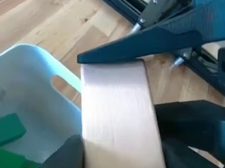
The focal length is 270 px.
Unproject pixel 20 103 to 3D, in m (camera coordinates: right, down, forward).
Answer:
(-0.105, 0.023, 0.297)

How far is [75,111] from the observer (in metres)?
0.280

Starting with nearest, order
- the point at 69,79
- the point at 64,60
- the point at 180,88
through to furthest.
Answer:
1. the point at 69,79
2. the point at 64,60
3. the point at 180,88

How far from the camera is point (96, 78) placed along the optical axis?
11.8 centimetres

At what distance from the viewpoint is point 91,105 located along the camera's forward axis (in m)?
0.108

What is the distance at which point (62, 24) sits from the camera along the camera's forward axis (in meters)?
0.429

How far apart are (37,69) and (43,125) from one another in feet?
0.223

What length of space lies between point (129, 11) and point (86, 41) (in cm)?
14.8

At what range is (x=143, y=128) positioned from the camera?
101mm

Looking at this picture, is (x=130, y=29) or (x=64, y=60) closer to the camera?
(x=64, y=60)

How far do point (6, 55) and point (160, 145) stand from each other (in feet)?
0.614

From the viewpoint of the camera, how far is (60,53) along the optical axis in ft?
1.273

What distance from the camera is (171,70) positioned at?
51.4cm

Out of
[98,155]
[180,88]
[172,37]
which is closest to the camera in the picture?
[98,155]

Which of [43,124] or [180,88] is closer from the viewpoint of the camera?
[43,124]

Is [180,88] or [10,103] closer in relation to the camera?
[10,103]

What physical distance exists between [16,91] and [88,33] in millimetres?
195

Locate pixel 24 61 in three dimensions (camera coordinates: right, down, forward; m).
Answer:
(-0.088, -0.022, 0.261)

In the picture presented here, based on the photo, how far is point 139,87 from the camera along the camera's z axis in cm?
11.5

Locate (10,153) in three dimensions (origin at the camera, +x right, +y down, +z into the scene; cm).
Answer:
(-9.6, 6.5, 23.9)

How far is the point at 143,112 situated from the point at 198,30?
45 mm

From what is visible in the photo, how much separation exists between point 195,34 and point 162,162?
6.0cm

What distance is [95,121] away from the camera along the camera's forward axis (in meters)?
0.103
